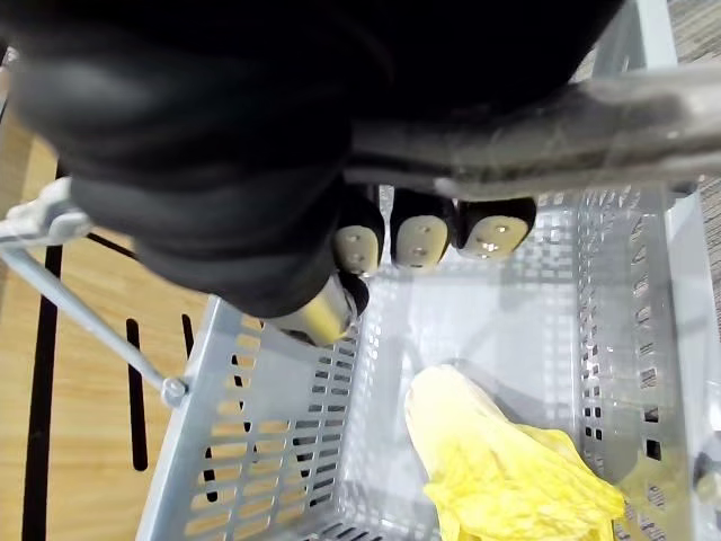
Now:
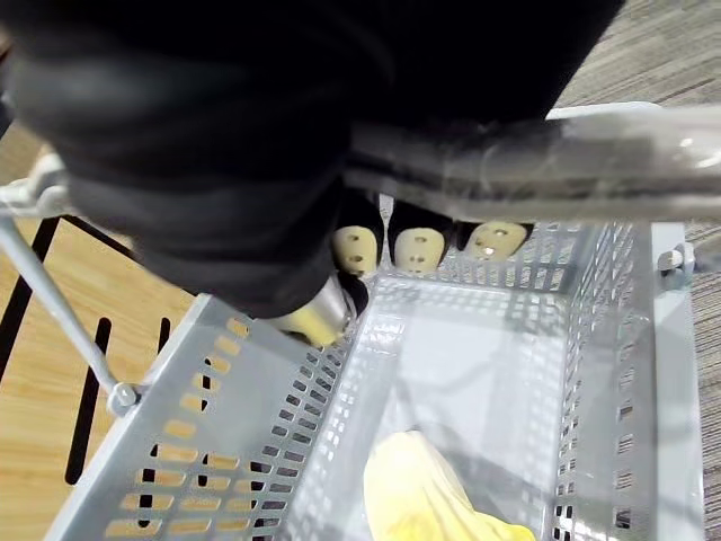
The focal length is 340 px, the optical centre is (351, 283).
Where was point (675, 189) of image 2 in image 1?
on the gripper
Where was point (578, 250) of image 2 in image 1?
hidden
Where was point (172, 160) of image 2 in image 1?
on the gripper
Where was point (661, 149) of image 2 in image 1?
moved
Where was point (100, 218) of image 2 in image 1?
on the gripper
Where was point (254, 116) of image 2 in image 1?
on the gripper
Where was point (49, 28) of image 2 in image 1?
on the gripper
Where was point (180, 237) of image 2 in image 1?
on the gripper
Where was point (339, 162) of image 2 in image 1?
on the gripper
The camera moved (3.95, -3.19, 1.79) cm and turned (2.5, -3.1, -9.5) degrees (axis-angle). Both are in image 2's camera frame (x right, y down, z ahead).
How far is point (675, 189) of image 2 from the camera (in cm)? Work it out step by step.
In image 1: it moves with the camera, so can't triangulate
Depth ≈ 4.9 cm
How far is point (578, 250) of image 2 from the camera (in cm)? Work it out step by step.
In image 1: hidden, so can't triangulate
Depth ≈ 28.8 cm
